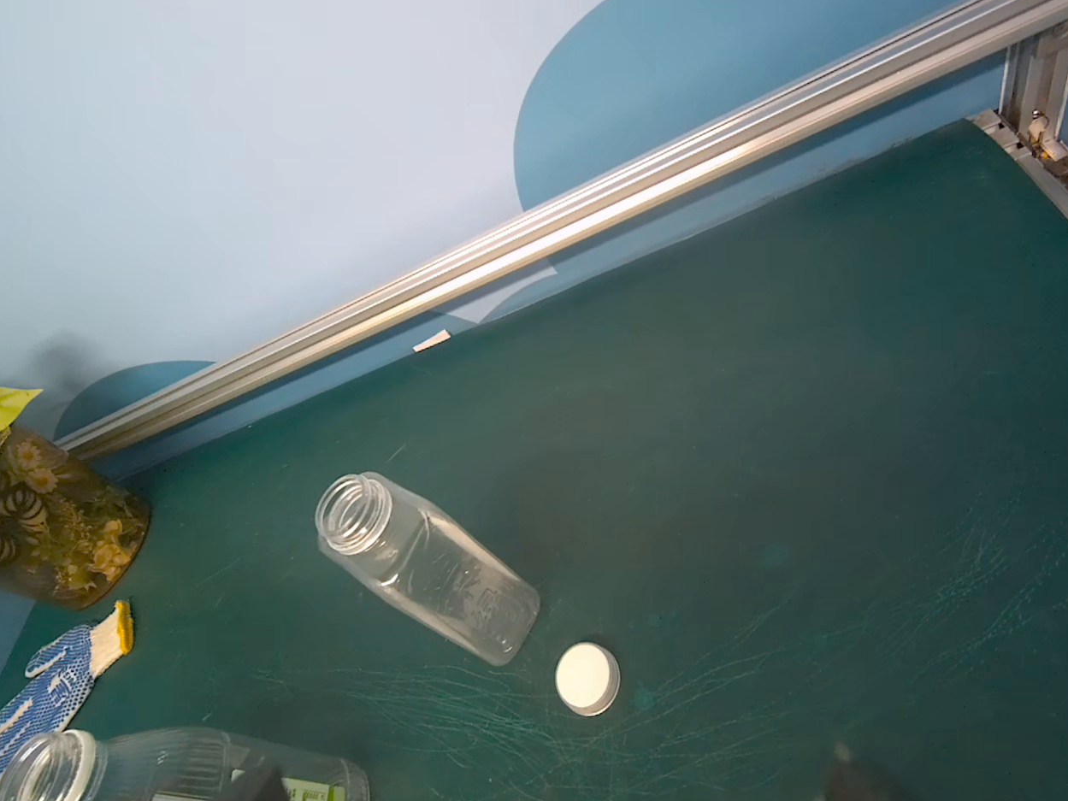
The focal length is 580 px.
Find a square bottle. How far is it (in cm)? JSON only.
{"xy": [453, 586], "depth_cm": 33.7}
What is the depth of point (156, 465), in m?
0.801
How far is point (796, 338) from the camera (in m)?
0.439
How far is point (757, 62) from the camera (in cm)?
43.8
